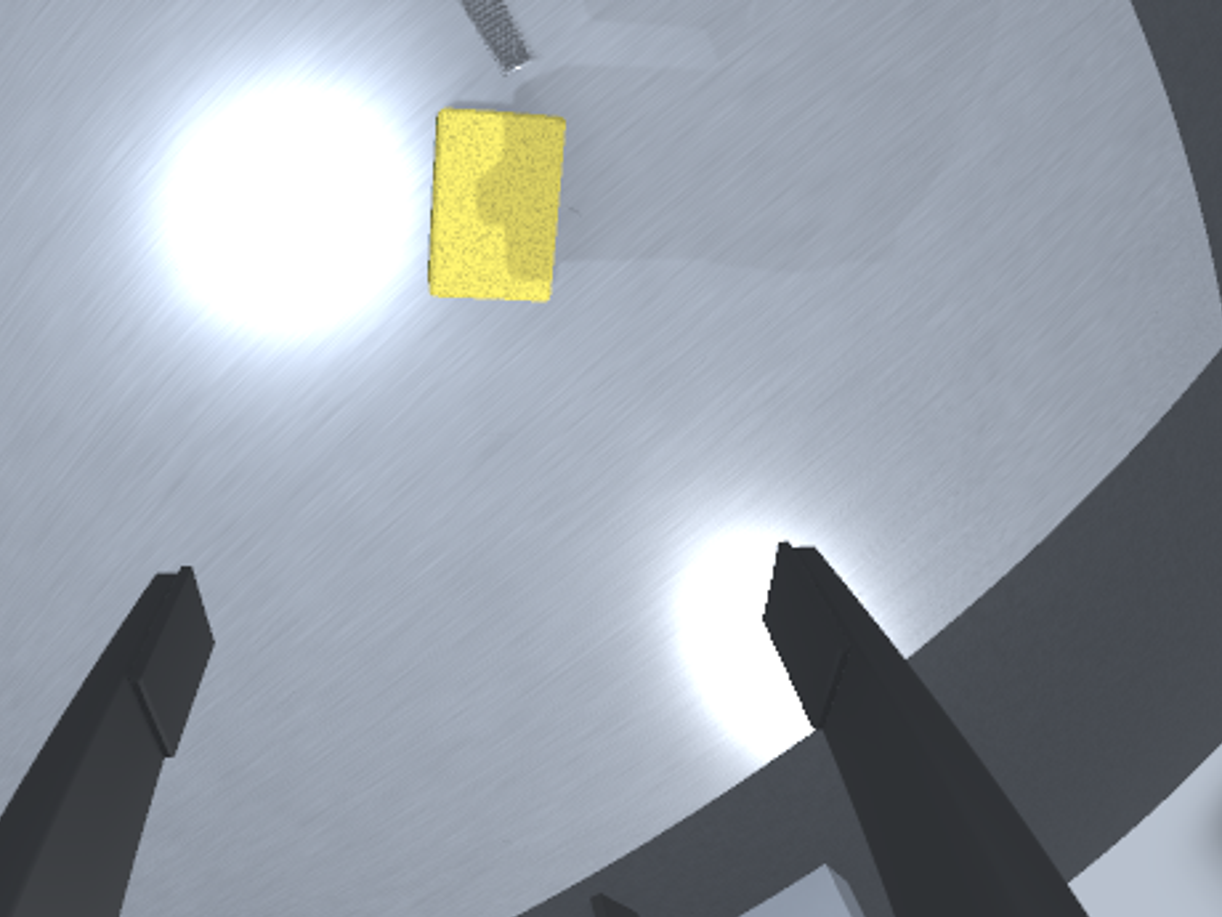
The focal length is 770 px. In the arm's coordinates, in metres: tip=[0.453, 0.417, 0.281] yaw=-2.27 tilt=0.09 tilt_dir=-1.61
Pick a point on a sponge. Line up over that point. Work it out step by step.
Sponge: pixel (495, 203)
Where the gripper would land: (427, 244)
Gap right in the picture ≈ 0.032 m
Gap up in the picture ≈ 0.024 m
Picture right, in the arm's axes = (cos(yaw), sin(yaw)) = (cos(-2.27), sin(-2.27)) = (-0.644, -0.765)
Picture up, in the arm's axes = (-sin(yaw), cos(yaw)) = (0.765, -0.644)
Move = gap right * picture right + gap up * picture up = 0.032 * (-0.644, -0.765) + 0.024 * (0.765, -0.644) = (-0.002, -0.040) m
Goal = tip + move = (0.453, 0.417) + (-0.002, -0.040) = (0.451, 0.377) m
Distance to move = sqrt((-0.002)^2 + (-0.040)^2) = 0.040 m
Lined up before moving (within 0.02 m)? 0.040 >= 0.02, so no
